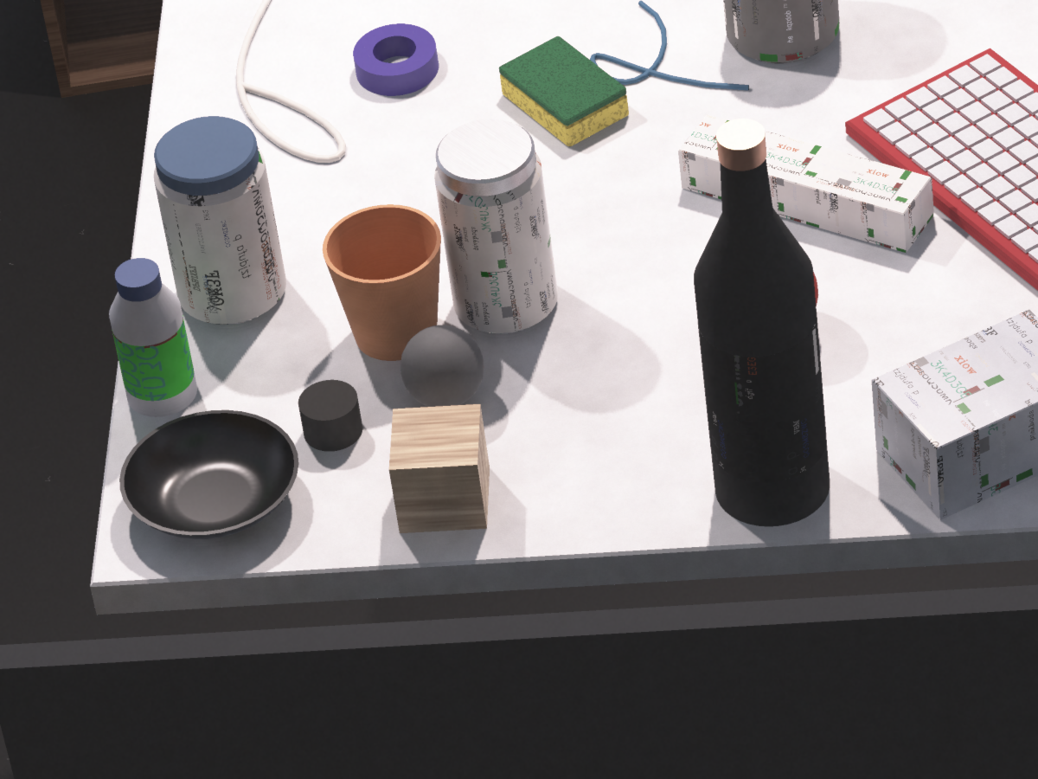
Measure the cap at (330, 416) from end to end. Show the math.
Real span: about 4.8 cm
Endpoints: (324, 381), (336, 450)
Apparent span = sqrt((336 - 324)^2 + (450 - 381)^2) = 70 px
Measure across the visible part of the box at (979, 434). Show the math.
Real span: about 10.1 cm
Endpoints: (941, 349), (1004, 489)
Apparent span = sqrt((1004 - 941)^2 + (489 - 349)^2) = 154 px
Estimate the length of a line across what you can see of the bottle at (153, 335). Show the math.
Real span: about 4.8 cm
Endpoints: (115, 344), (185, 329)
Apparent span = sqrt((185 - 115)^2 + (344 - 329)^2) = 72 px
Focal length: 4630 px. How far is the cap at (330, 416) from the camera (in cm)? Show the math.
Distance from the camera = focal length * real span / apparent span = 4630 * 4.8 / 70 = 317.5 cm
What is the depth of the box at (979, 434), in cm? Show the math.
Distance from the camera = focal length * real span / apparent span = 4630 * 10.1 / 154 = 303.7 cm
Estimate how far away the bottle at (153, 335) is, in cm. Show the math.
Distance from the camera = focal length * real span / apparent span = 4630 * 4.8 / 72 = 308.7 cm
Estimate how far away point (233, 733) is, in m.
2.781
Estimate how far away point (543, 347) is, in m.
3.178
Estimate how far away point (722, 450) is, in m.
3.000
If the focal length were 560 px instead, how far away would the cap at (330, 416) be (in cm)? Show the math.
Distance from the camera = focal length * real span / apparent span = 560 * 4.8 / 70 = 38.4 cm
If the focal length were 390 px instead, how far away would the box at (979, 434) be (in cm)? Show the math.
Distance from the camera = focal length * real span / apparent span = 390 * 10.1 / 154 = 25.6 cm
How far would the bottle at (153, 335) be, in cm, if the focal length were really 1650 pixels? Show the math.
Distance from the camera = focal length * real span / apparent span = 1650 * 4.8 / 72 = 110.0 cm
